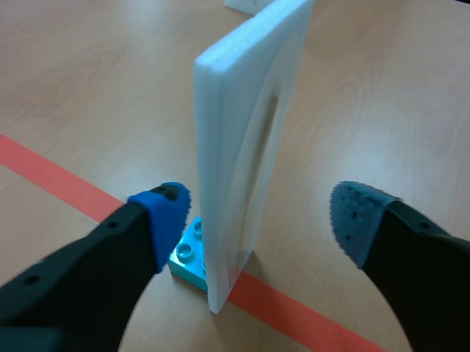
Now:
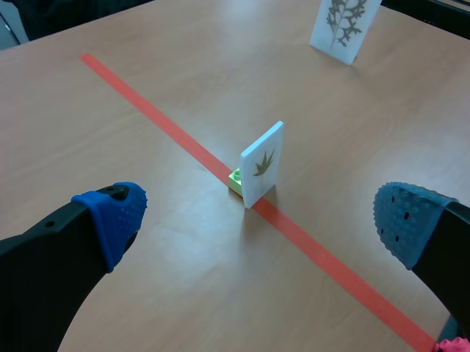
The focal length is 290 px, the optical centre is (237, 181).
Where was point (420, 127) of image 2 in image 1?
[394, 89]
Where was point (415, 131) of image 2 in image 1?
[390, 95]
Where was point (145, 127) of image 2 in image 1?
out of view
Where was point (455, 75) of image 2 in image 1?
[405, 23]
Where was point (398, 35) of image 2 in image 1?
out of view
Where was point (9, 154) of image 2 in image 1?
out of view
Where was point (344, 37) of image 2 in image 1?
out of view
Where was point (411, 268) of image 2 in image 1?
on the gripper
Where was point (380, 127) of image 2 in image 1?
[348, 96]
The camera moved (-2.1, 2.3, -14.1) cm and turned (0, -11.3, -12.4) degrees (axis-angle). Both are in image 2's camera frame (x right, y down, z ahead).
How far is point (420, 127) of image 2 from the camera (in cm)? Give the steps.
Same point in image 1: (394, 89)
Lens distortion: small
Without the rotation = (394, 89) rotated by (0, 11.3, 12.4) degrees = (498, 123)
Disparity in x = 498 - 420 = 78 px
Pixels from centre = 498 - 237 = 261 px
Depth = (focal length * move right - pixels from centre * move ahead) / disparity = (290 * (-2.1) - 261 * (-14.1)) / 78 = (-609 - (-3680.1)) / 78 = 3071.1 / 78 = 39.4 cm
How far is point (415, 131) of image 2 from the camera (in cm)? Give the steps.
Same point in image 1: (390, 95)
Lens distortion: small
Without the rotation = (390, 95) rotated by (0, 11.3, 12.4) degrees = (491, 129)
Disparity in x = 491 - 415 = 76 px
Pixels from centre = 491 - 237 = 254 px
Depth = (focal length * move right - pixels from centre * move ahead) / disparity = (290 * (-2.1) - 254 * (-14.1)) / 76 = (-609 - (-3581.4)) / 76 = 2972.4 / 76 = 39.1 cm
